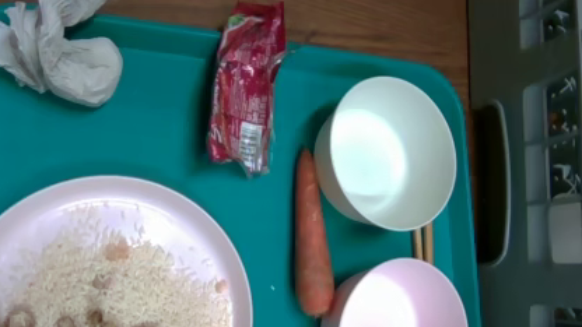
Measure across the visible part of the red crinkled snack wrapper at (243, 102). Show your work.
Actual size ≈ 11.6 cm
Opposite edges: (235, 160), (258, 4)
Size in the image = sqrt((258 - 235)^2 + (160 - 4)^2) = 158 px
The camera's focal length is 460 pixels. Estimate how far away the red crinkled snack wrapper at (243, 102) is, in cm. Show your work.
Depth = focal length * actual size / size in the image = 460 * 11.6 / 158 = 33.8 cm
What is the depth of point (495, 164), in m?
0.42
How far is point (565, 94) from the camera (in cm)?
37.0
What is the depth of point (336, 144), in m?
0.37
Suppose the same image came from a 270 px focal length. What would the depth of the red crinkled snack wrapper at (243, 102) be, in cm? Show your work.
Depth = focal length * actual size / size in the image = 270 * 11.6 / 158 = 19.8 cm
